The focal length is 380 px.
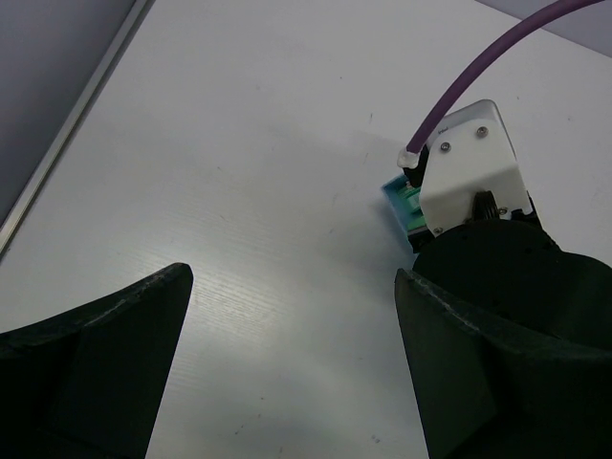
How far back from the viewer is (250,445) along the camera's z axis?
341 mm

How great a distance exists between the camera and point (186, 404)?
0.340 m

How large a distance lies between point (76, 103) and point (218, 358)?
312 millimetres

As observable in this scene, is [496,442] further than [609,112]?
No

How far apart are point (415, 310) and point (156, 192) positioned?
334mm

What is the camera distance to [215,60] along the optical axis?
44.4 cm

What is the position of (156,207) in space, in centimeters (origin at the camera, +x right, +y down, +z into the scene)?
(-15.3, -2.7, 38.4)

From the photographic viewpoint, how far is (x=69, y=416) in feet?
0.249

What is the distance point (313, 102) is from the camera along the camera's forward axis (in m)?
0.452

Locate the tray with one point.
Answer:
(394, 194)

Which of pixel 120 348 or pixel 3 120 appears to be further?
pixel 3 120

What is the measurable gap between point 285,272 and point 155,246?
133mm

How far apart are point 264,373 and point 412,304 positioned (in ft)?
0.886

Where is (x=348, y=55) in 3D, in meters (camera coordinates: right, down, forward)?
(0.055, -0.228, 0.481)

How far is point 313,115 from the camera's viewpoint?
44.7 centimetres

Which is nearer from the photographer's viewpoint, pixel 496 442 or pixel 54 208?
pixel 496 442

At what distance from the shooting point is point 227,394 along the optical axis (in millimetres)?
349

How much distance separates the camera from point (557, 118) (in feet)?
1.699
